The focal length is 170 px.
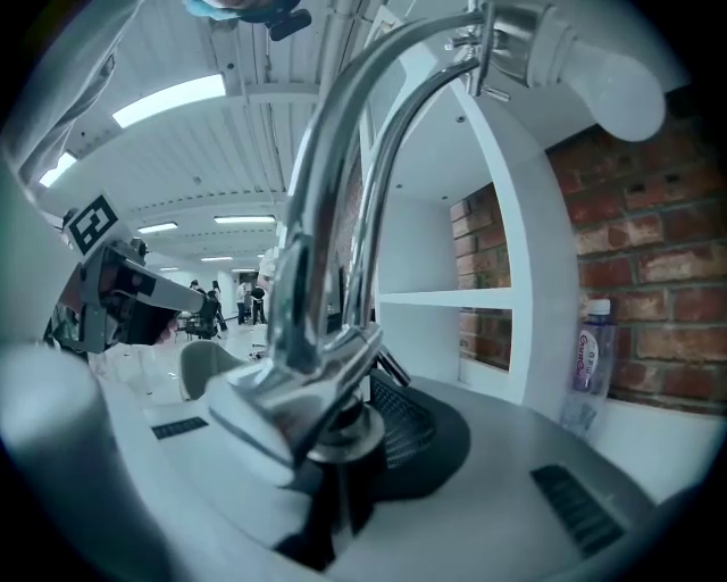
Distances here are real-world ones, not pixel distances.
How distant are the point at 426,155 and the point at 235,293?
15.705 feet

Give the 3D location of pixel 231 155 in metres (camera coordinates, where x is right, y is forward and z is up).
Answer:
(-1.769, 1.601, 1.794)

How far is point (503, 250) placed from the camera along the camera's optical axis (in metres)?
0.345

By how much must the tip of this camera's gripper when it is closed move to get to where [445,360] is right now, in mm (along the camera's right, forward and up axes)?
(212, 278, -126)

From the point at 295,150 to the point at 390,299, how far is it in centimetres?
255.0

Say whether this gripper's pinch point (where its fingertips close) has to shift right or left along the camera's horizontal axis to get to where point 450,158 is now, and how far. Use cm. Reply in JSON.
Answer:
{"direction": "right", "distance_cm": 15.7}

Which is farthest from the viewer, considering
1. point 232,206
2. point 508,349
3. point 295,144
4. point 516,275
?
point 232,206

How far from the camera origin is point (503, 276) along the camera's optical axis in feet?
1.153

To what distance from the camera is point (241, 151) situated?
1601 mm

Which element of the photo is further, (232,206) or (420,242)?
(232,206)

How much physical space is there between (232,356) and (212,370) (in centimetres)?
14.0

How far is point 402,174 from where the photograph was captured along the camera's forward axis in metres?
0.289

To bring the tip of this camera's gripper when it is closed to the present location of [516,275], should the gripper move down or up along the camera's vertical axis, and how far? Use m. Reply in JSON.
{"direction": "up", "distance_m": 0.062}

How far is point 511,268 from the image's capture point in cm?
9.8

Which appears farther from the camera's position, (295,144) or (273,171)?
(273,171)

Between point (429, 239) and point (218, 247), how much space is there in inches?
190.62

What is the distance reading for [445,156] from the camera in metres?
0.231

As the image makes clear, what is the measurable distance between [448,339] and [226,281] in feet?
15.986

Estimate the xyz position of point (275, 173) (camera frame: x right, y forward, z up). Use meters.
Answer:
(-1.360, 2.194, 1.793)

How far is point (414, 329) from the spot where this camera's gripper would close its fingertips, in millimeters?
282

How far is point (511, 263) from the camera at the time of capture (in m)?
0.098

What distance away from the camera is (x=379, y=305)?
0.339 m

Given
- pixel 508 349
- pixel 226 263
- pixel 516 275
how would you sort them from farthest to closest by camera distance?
pixel 226 263, pixel 508 349, pixel 516 275

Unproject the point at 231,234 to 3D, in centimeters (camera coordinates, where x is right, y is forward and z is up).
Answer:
(-319.6, 345.3, 131.4)

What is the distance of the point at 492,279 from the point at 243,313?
4.599 metres

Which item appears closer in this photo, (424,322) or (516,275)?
(516,275)

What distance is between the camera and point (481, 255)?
41.3 centimetres
